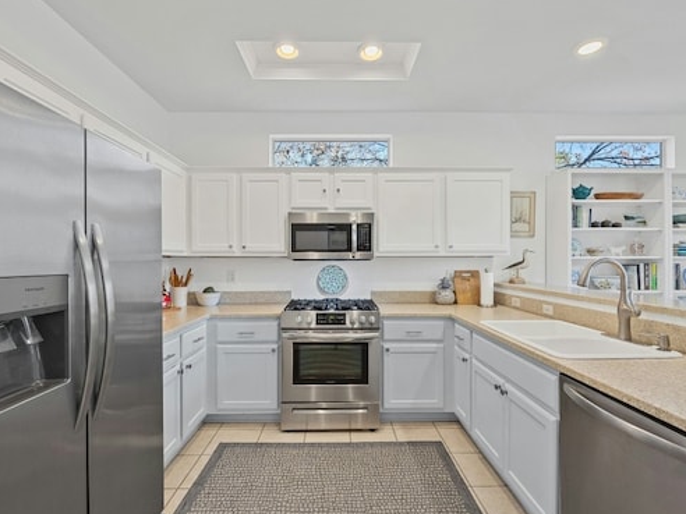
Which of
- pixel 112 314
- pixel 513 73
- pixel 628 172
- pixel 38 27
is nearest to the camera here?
pixel 112 314

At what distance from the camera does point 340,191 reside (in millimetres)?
3563

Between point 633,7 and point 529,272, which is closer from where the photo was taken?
point 633,7

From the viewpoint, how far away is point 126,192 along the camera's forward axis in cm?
159

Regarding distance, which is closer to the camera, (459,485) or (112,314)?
(112,314)

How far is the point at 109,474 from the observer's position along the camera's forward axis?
147 centimetres

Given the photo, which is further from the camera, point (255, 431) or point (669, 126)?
point (669, 126)

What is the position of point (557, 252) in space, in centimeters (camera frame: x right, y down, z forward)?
(199, -4, 384)

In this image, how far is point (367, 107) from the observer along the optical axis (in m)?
3.76

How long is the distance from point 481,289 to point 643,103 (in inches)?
87.1

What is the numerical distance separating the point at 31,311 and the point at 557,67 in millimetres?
3398

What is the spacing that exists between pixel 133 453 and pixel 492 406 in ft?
5.98

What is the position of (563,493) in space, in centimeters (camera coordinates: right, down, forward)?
(84, 91, 157)

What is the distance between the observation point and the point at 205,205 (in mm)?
3569

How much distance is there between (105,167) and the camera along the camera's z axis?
146 centimetres

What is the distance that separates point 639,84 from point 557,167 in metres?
0.95

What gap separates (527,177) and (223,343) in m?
3.15

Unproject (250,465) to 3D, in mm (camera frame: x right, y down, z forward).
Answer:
(-578, 1303, 2556)

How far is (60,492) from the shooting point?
1211 millimetres

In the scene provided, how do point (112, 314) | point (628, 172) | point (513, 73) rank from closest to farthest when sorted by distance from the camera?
point (112, 314) → point (513, 73) → point (628, 172)

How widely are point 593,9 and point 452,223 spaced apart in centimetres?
175

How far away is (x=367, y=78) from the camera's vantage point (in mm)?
3150

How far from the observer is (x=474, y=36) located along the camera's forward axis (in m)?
2.56
